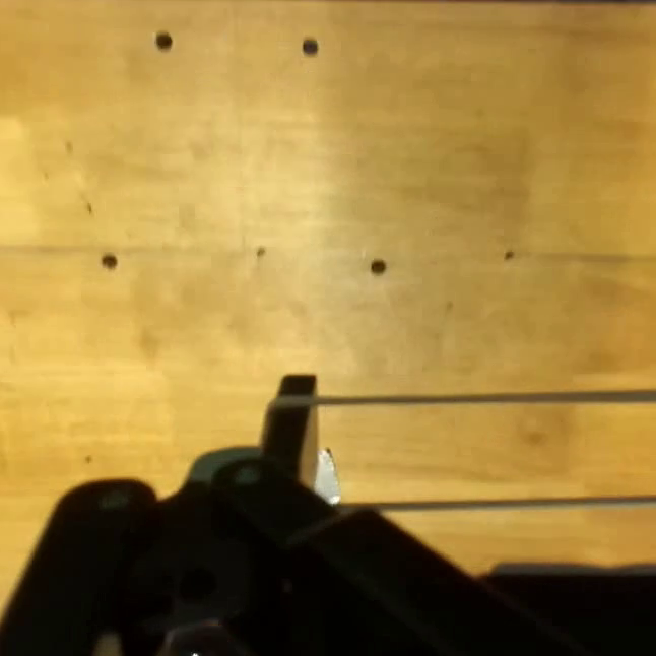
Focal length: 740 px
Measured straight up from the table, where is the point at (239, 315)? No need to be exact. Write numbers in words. Zero inches
